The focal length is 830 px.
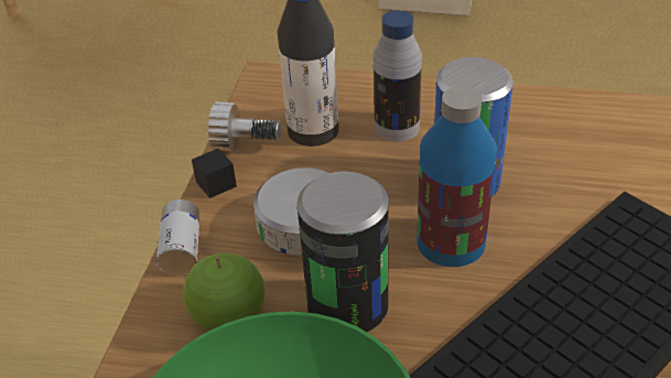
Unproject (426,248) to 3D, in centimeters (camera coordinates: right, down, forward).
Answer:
(7.8, 5.1, 70.4)

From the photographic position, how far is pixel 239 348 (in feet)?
2.02

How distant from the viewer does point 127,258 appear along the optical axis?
1610 millimetres

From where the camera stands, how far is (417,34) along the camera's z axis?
2.18 metres

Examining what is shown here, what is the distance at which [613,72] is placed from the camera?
6.624 feet

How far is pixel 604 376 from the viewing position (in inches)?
23.27

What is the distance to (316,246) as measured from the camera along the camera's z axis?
58.9cm

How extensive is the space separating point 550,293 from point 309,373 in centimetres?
20.4

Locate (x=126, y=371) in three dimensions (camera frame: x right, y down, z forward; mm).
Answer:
(-159, 140, 638)

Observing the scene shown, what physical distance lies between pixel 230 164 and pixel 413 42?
20.6cm

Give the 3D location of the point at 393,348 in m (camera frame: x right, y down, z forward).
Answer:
(0.046, 0.125, 0.641)

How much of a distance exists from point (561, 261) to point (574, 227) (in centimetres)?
6.5

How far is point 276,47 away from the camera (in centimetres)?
215.5

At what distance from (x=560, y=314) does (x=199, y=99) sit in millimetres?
1476

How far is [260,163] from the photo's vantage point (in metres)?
0.82

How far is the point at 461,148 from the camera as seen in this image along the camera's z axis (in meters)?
0.63
